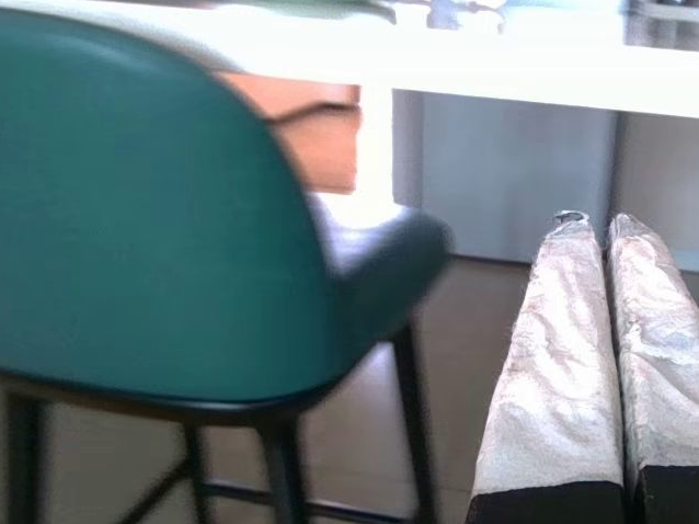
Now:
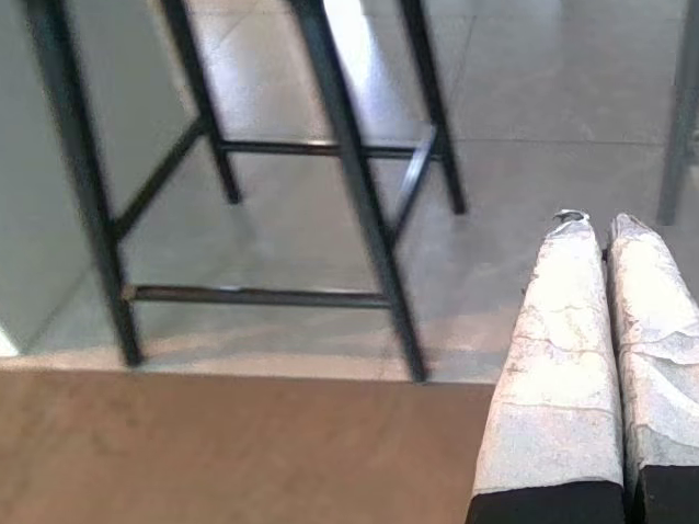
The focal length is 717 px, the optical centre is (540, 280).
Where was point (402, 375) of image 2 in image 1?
out of view
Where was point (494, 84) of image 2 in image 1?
hidden
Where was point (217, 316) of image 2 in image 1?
out of view
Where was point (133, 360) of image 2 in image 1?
out of view
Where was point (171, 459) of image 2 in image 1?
out of view
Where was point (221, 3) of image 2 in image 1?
hidden
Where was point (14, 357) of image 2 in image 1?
out of view
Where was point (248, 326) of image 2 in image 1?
out of view
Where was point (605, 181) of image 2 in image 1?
out of view
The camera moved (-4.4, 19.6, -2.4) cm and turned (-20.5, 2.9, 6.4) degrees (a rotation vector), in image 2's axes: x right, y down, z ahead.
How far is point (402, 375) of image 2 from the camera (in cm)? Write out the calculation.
Same point in image 1: out of view, so can't triangulate
Depth by eye: about 97.4 cm
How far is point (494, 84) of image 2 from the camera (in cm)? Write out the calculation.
Same point in image 1: hidden, so can't triangulate
Depth by eye: about 157.2 cm
